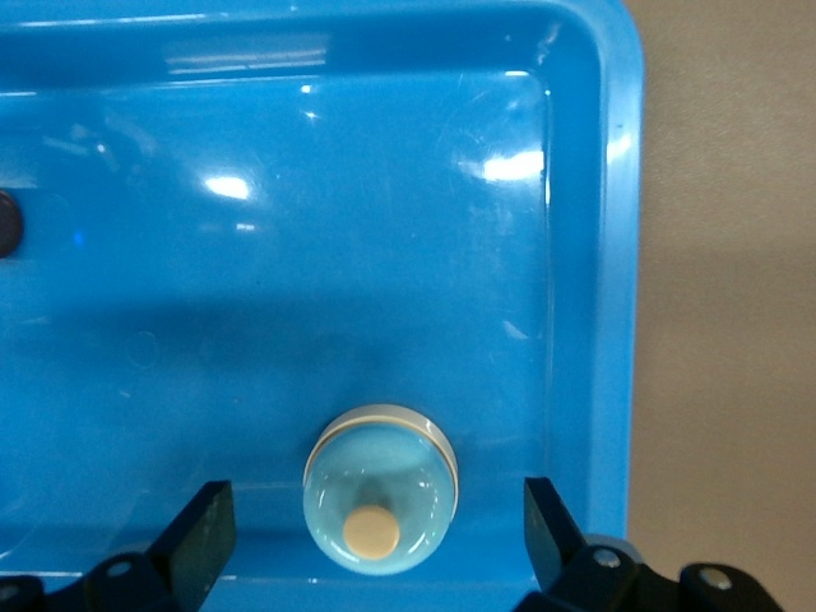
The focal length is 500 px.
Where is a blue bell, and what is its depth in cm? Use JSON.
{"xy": [381, 487], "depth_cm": 17.8}
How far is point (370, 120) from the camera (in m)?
0.192
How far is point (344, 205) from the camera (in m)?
0.197
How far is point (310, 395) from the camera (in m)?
0.211
